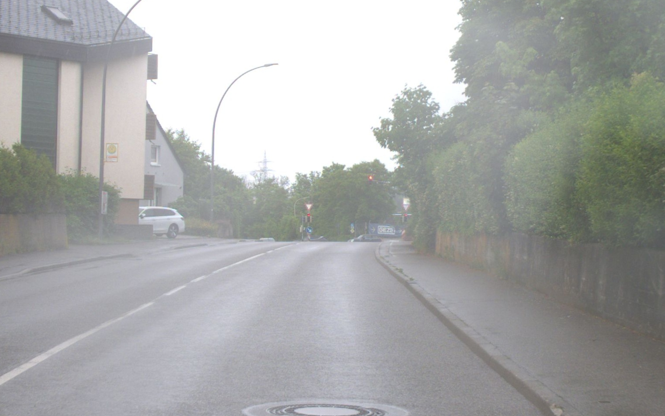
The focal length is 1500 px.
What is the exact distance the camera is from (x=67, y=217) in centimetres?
4409

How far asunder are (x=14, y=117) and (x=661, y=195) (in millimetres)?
45567

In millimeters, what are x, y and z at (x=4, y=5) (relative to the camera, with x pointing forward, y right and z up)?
(59546, -13099, 8001)

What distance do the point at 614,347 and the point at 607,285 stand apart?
13.3ft

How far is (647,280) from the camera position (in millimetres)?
15837

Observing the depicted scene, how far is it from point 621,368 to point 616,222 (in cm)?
427

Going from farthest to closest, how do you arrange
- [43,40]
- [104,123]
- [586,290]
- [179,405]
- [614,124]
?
1. [104,123]
2. [43,40]
3. [586,290]
4. [614,124]
5. [179,405]

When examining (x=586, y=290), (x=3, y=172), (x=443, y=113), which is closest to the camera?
(x=586, y=290)

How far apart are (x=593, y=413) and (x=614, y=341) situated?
196 inches

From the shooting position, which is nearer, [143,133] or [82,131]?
[82,131]

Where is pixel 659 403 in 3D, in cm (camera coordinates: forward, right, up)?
(1019, 222, -132)

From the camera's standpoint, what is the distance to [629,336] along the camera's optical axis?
15262 millimetres

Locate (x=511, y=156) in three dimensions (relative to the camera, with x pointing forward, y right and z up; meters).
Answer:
(26.09, 3.11, 0.88)

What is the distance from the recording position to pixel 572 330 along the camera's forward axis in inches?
634

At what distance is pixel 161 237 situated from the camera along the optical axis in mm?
63393

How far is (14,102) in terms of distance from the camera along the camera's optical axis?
189 feet

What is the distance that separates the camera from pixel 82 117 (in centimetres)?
6034

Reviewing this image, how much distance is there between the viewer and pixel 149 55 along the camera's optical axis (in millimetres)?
65439

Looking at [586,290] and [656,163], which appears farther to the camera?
[586,290]

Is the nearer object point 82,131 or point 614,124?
point 614,124

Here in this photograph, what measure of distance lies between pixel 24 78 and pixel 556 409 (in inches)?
1962

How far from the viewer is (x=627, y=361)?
42.4 feet

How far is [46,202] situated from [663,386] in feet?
103
